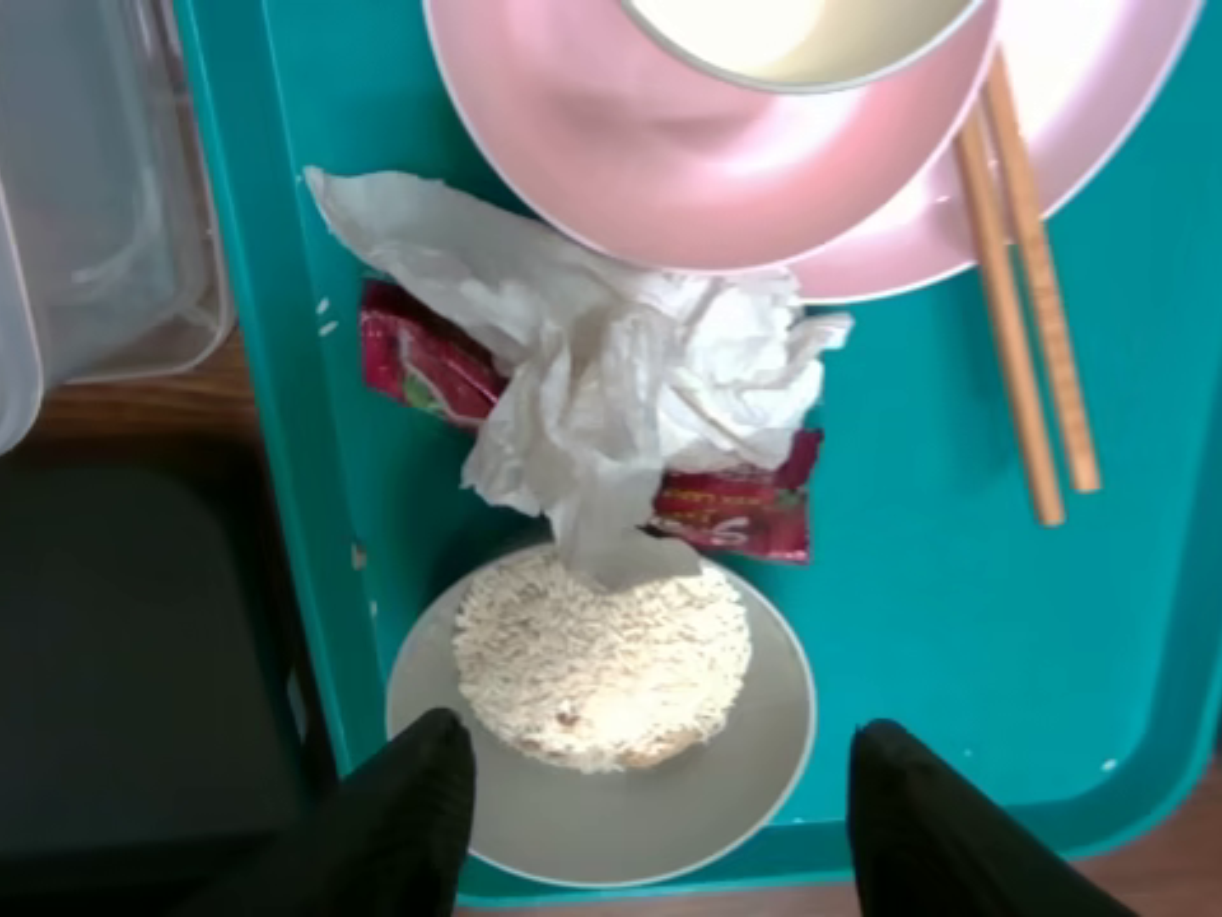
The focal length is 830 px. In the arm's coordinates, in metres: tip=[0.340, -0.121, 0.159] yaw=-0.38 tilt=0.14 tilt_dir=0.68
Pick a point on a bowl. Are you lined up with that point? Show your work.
Bowl: at (574, 829)
Spot straight below the gripper: (632, 486)
Gap right in the picture ≈ -0.018 m
Gap up in the picture ≈ -0.134 m
Picture right, in the arm's axes = (cos(yaw), sin(yaw)) = (cos(-0.38), sin(-0.38)) = (0.929, -0.371)
Picture up, in the arm's axes = (-sin(yaw), cos(yaw)) = (0.371, 0.929)
Move = gap right × picture right + gap up × picture up = -0.018 × (0.929, -0.371) + (-0.134) × (0.371, 0.929) = (-0.066, -0.118) m
New position = tip + move = (0.340, -0.121) + (-0.066, -0.118) = (0.274, -0.239) m
Distance to move = √((-0.066)² + (-0.118)²) = 0.135 m
Lined up (within 0.02 m)? 0.135 ≥ 0.02, so no
